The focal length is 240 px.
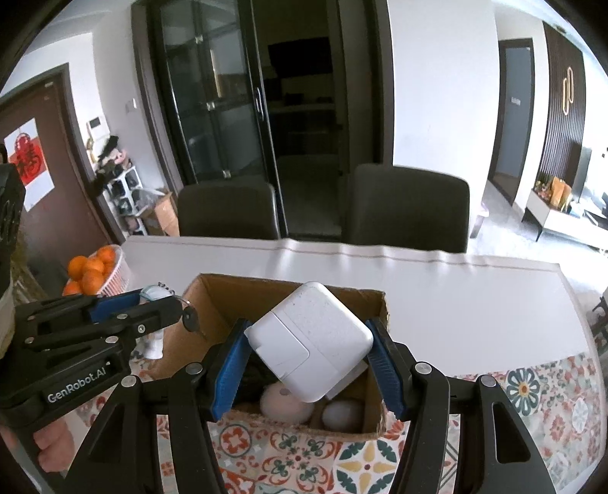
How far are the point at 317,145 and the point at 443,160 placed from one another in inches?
84.75

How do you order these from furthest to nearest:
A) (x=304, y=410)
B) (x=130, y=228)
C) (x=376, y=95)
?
(x=130, y=228) > (x=376, y=95) > (x=304, y=410)

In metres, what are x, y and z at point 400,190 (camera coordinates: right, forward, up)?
(0.276, 0.627, 0.167)

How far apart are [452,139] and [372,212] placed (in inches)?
32.92

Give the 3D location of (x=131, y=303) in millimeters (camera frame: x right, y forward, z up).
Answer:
(-124, 132, -38)

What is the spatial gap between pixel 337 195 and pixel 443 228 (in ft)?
5.539

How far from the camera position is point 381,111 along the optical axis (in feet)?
3.477

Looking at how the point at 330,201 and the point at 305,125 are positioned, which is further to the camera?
the point at 305,125

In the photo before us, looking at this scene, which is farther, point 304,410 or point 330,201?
point 330,201

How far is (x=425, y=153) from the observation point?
109.3cm

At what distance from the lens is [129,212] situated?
1537 millimetres

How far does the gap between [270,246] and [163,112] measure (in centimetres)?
153.4

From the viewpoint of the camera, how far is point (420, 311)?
38.0 centimetres

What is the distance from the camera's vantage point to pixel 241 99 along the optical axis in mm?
1211

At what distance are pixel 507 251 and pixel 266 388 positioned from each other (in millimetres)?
2148

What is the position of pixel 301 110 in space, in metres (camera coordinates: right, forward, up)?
(-0.033, 2.679, 1.760)

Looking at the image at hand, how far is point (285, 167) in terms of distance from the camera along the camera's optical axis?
2.975 metres

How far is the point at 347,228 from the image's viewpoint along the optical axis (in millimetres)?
730

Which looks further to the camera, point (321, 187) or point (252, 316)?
point (321, 187)

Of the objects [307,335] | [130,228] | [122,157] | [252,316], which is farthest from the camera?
[130,228]

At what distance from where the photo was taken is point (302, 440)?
0.238m

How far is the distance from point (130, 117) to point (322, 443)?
6.911 feet

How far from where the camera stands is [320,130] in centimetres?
281.9
